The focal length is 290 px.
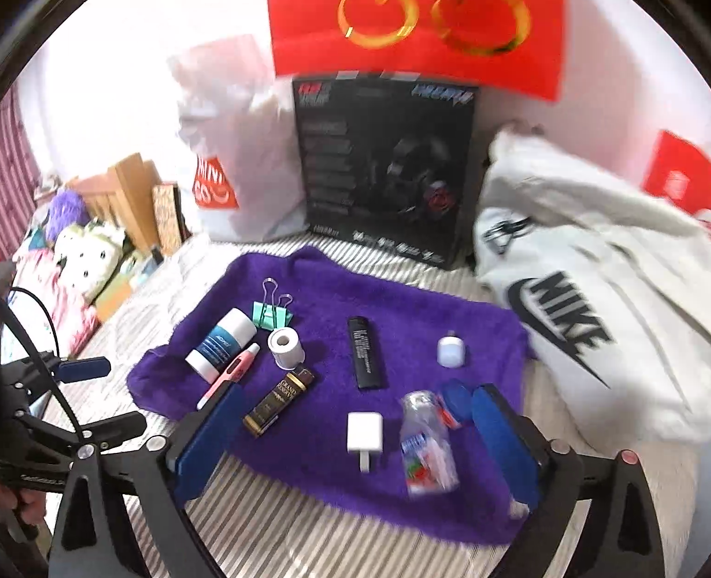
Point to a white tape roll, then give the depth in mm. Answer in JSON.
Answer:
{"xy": [286, 346], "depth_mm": 243}

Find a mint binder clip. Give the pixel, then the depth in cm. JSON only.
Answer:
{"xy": [272, 311], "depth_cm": 28.8}

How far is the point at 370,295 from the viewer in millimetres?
299

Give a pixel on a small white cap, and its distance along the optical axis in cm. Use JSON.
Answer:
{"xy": [451, 351], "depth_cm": 24.3}

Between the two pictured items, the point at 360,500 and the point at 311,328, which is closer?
the point at 360,500

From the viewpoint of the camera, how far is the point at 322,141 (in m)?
0.308

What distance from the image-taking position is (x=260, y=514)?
163 mm

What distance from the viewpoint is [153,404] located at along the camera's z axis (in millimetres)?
199

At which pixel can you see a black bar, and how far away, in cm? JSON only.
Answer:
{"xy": [364, 353], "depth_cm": 25.7}

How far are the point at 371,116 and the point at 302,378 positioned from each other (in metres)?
0.271

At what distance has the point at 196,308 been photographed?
0.914 ft

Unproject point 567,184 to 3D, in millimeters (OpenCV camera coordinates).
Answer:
(177, -91, 179)

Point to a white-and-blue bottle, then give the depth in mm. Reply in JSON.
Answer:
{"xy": [221, 344], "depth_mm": 245}

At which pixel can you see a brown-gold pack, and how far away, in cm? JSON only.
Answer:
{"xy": [279, 402], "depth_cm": 22.5}

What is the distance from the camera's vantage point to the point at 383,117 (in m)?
0.259

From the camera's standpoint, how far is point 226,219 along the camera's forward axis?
36.4cm

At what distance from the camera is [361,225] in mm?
373

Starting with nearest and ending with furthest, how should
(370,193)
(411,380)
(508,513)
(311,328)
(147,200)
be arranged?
(508,513), (411,380), (311,328), (370,193), (147,200)

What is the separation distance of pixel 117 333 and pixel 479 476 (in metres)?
0.468

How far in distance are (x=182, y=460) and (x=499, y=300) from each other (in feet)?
1.008

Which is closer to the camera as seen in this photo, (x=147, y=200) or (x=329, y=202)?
(x=329, y=202)

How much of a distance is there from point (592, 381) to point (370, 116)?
0.333 meters

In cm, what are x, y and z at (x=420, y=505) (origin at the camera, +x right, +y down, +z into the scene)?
(4.8, 16.0, 16.3)
